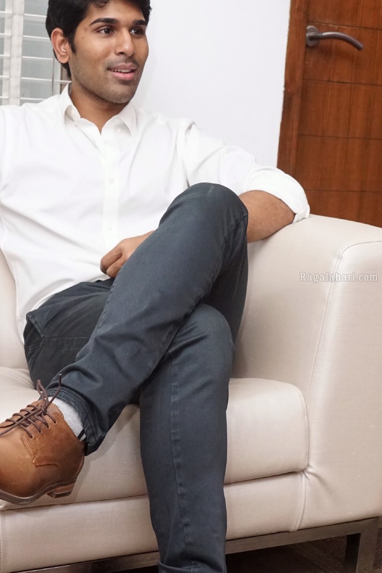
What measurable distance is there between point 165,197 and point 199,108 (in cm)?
52

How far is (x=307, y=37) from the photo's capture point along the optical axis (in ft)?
8.38

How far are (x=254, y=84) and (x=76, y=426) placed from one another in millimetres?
1432

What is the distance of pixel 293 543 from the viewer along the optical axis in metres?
1.82

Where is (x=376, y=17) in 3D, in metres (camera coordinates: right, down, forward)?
(0.53, -0.77, 2.67)

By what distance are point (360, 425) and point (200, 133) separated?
0.76 meters

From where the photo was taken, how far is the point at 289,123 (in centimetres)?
254

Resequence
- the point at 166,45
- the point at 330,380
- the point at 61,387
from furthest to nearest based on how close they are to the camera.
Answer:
the point at 166,45 > the point at 330,380 > the point at 61,387

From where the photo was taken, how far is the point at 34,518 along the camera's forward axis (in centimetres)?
143

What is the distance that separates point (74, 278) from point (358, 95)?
1.25 metres

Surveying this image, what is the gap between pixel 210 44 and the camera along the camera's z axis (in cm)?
240

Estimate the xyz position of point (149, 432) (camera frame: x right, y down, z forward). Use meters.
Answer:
(-0.06, 0.23, 1.40)

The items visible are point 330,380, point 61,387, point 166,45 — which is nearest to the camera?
point 61,387

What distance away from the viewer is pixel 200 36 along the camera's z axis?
7.81 ft

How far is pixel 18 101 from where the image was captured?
7.30 feet

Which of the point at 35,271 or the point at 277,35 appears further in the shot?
the point at 277,35

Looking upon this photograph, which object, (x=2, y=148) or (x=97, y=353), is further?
(x=2, y=148)

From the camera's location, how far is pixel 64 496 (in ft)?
4.52

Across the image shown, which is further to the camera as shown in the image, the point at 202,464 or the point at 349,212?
the point at 349,212

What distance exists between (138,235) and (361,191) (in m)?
1.05

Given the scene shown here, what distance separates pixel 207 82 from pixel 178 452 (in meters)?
1.31

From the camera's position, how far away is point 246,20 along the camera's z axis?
244 cm

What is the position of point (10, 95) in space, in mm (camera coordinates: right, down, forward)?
(-443, -467, 2208)
